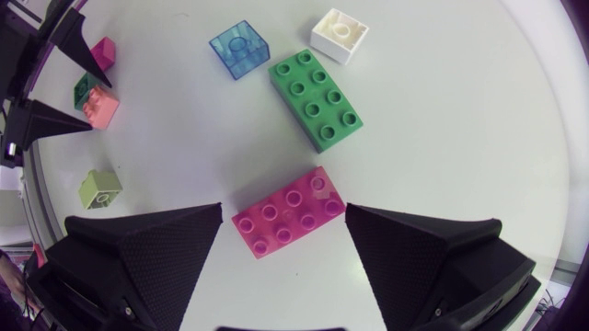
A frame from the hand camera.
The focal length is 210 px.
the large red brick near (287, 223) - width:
3.0 cm
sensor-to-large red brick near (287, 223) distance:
11.8 cm
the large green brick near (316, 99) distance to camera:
12.4 cm
